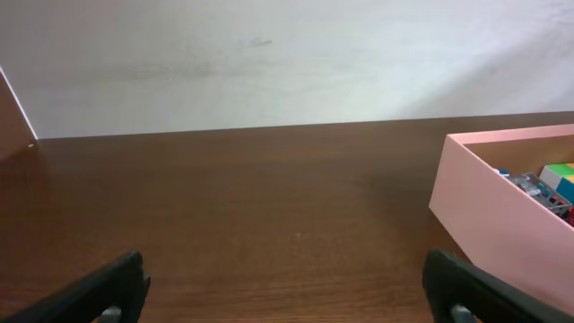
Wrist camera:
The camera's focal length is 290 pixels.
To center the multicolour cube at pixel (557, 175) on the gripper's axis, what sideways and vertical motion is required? right 313 mm, down 89 mm
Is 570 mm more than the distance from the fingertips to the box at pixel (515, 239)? yes
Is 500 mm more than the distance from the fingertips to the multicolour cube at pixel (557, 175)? yes
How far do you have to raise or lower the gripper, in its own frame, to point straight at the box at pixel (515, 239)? down 92 mm
